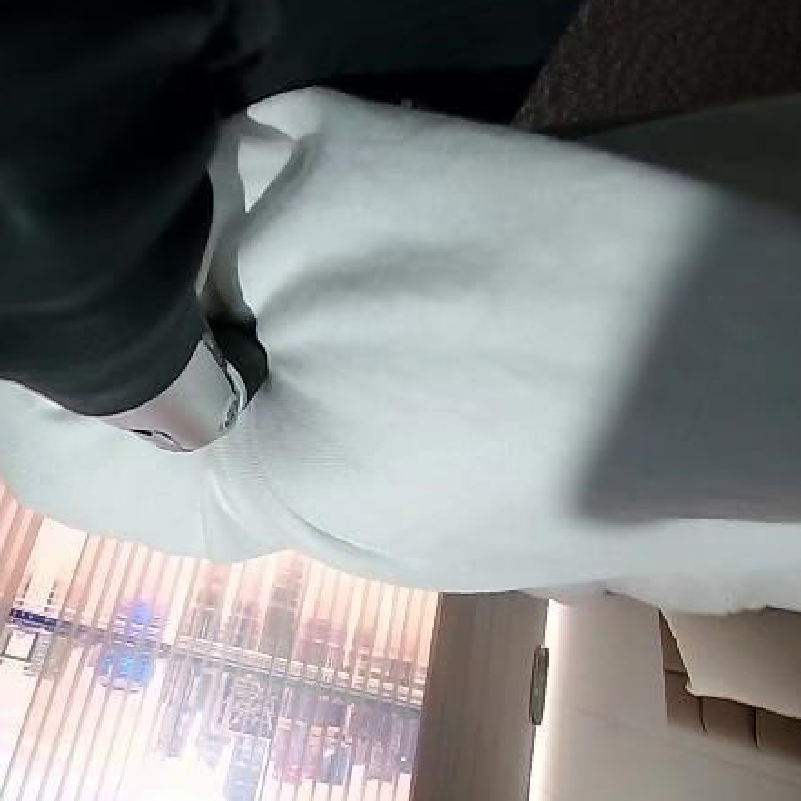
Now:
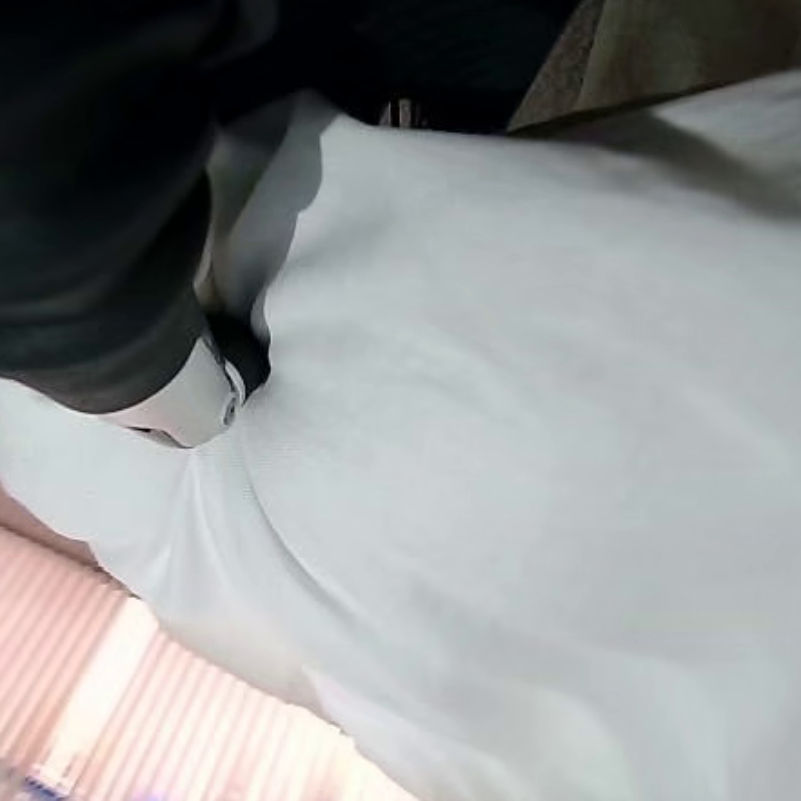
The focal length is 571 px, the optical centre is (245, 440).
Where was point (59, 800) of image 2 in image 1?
[49, 622]
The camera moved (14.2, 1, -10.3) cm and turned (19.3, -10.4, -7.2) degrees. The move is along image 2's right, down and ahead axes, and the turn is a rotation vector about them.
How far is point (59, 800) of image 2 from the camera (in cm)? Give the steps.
Match in image 1: (49, 622)
Lens distortion: small
Without the rotation = (49, 622) rotated by (-19.3, 10.4, 7.2) degrees = (100, 827)
Disparity in x = 100 - 59 = 41 px
Pixels from centre = 100 - 245 = -145 px
Depth = (focal length · move right - pixels from centre · move ahead) / disparity = (571 · 14.2 - (-145) · (-10.3)) / 41 = (8108.2 - 1493.5) / 41 = 6614.7 / 41 = 161.3 cm
